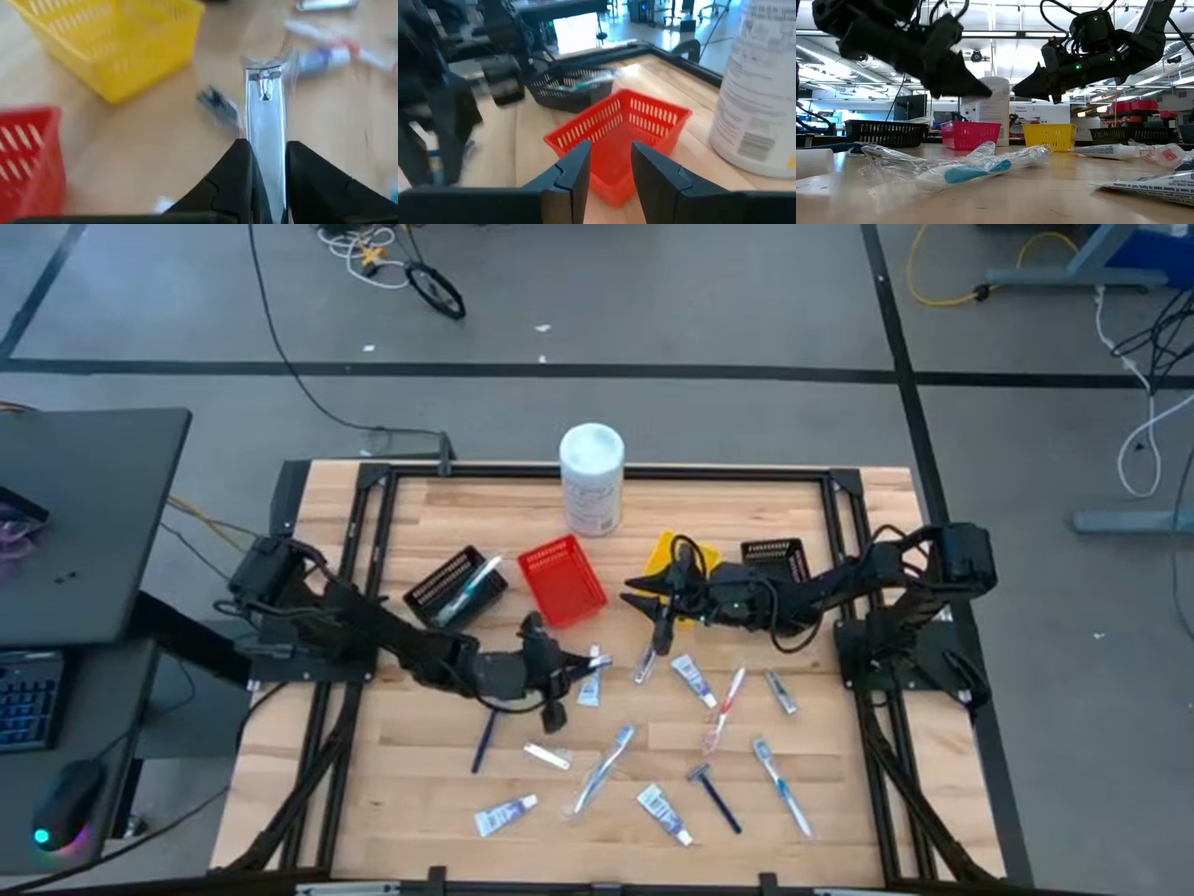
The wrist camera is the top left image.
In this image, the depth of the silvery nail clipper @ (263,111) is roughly 9.9 cm.
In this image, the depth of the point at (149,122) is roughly 24.9 cm.
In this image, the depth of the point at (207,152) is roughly 22.5 cm.
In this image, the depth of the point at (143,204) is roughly 20.0 cm.
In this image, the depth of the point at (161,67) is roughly 27.2 cm.
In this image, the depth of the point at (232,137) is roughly 23.3 cm.
